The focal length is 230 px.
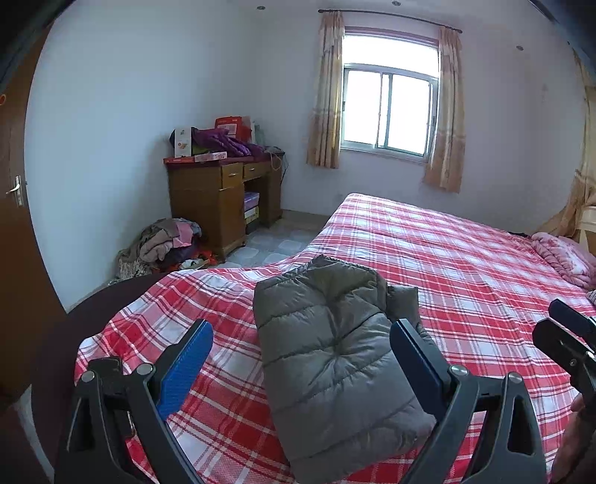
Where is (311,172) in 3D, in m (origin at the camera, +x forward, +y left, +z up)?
(2.326, -0.106, 0.902)

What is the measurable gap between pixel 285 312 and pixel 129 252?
1.521 metres

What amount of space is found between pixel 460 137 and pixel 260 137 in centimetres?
208.8

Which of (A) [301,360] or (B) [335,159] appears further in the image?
(B) [335,159]

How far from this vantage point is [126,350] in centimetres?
29.3

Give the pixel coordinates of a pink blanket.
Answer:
[566,256]

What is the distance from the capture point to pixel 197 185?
1.496 meters

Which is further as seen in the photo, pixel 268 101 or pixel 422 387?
pixel 268 101

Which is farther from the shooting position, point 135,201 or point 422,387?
point 135,201

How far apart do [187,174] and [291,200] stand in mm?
1278

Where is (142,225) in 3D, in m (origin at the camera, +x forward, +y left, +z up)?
(1.434, 1.214, 0.239)

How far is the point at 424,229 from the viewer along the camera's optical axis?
3.209ft

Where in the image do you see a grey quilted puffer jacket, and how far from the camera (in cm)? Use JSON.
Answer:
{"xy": [335, 357], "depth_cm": 21.2}

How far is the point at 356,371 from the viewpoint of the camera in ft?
0.643

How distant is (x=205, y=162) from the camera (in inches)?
54.38

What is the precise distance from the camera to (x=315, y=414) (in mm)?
166

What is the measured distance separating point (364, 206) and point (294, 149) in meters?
1.426

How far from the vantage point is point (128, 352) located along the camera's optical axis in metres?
0.292

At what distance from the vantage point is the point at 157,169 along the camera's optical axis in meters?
1.438
